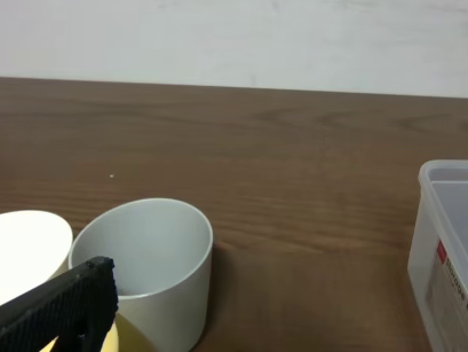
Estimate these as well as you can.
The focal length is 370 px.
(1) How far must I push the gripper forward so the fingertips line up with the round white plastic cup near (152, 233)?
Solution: ~13.0 centimeters
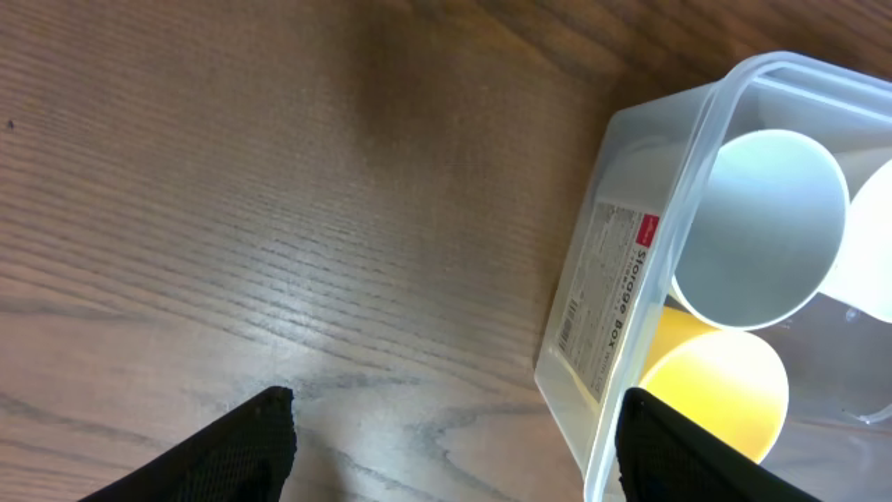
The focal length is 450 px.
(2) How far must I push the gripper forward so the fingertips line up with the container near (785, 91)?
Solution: ~9.5 centimeters
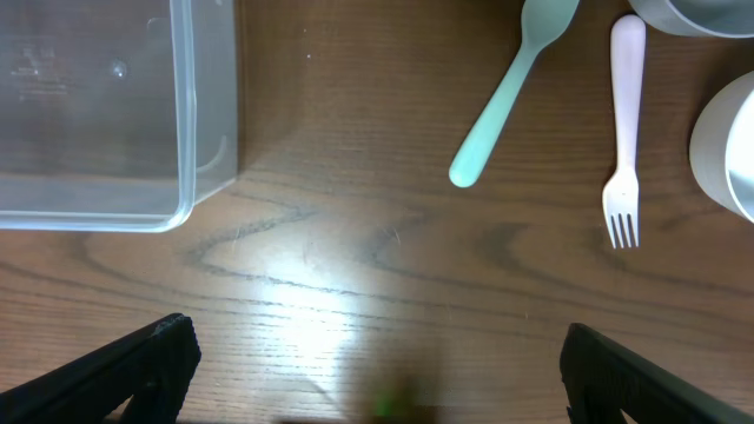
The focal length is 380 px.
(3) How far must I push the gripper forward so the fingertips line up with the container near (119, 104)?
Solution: ~21.2 centimeters
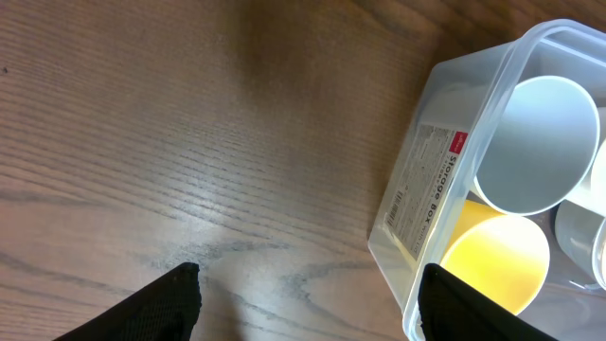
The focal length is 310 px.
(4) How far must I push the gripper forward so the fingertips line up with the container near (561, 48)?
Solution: ~9.9 centimeters
